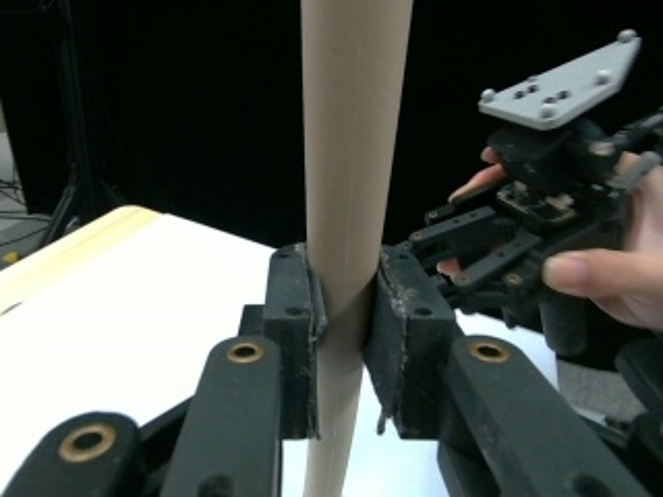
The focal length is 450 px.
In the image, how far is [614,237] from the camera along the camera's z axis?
0.738 ft

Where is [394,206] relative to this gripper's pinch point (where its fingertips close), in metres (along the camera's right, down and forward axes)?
(0.153, -0.114, 1.025)

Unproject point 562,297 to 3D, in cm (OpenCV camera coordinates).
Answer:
(13.4, 2.8, 26.9)

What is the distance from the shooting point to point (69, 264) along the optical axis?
0.508m

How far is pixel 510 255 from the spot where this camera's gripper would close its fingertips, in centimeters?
13.8

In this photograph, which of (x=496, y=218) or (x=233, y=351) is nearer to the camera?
(x=233, y=351)

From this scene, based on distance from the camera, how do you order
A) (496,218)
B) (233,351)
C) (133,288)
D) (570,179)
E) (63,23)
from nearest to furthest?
(233,351)
(570,179)
(496,218)
(133,288)
(63,23)

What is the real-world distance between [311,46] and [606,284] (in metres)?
0.199

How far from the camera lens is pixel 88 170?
4.355 ft

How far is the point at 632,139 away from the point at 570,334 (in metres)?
0.125

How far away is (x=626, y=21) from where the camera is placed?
2.780ft

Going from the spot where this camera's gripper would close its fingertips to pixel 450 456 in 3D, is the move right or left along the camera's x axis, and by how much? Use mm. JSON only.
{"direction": "right", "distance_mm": 18}

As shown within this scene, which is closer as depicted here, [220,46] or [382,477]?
[382,477]

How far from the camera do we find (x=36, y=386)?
1.146ft

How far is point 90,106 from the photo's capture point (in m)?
1.254

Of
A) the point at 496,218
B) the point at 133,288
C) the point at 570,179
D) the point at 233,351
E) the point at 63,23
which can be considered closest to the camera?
the point at 233,351

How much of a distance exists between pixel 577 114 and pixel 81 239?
1.831 feet

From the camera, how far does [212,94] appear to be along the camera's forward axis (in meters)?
1.186

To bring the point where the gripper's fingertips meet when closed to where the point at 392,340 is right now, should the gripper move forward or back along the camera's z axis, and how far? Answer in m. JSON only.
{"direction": "back", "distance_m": 0.029}

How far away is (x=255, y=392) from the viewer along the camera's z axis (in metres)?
0.060

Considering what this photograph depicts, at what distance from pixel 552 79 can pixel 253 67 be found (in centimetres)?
101.2

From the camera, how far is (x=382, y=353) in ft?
0.301

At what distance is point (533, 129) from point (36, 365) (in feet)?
1.342

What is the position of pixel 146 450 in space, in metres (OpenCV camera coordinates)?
(-0.025, 0.027, 0.059)

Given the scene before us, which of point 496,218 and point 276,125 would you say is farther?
point 276,125

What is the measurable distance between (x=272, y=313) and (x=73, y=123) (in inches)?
56.59

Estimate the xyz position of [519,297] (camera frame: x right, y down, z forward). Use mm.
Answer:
(85, 22, 211)
